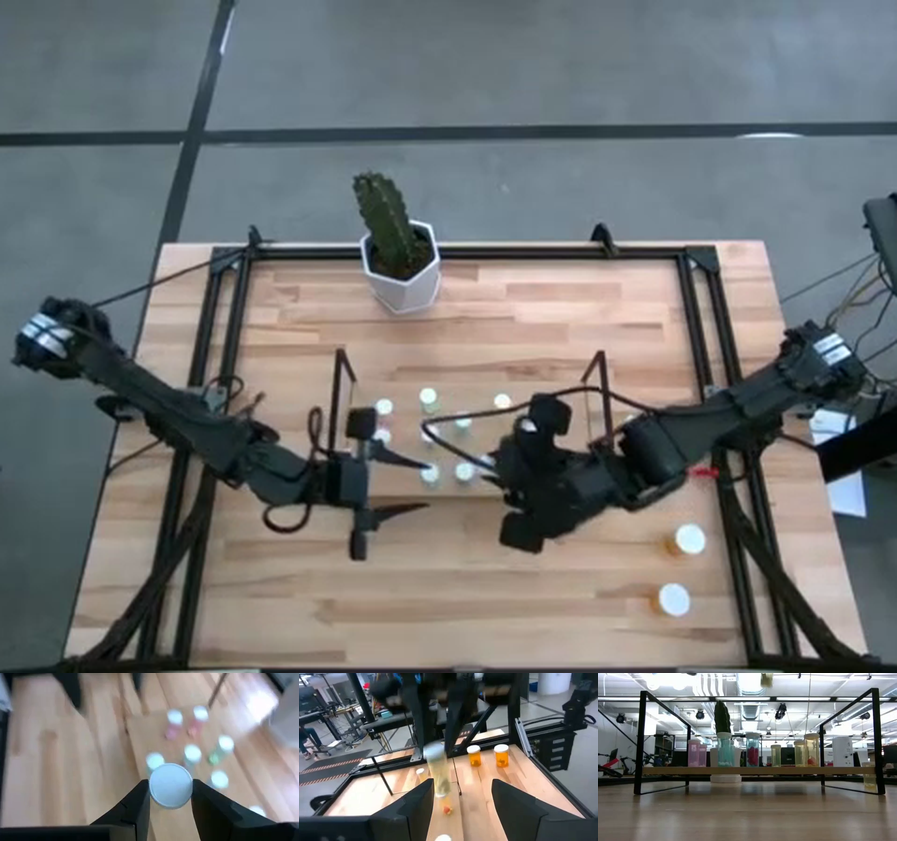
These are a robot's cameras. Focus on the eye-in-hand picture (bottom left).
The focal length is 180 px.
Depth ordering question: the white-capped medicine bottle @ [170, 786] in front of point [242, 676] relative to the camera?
Yes
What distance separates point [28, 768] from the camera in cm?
36.0
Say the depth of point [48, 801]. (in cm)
33.2
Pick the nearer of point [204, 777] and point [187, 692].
point [204, 777]
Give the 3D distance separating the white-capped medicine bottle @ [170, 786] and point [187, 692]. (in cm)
43.9
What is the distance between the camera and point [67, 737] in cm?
39.8
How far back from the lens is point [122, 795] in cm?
34.3
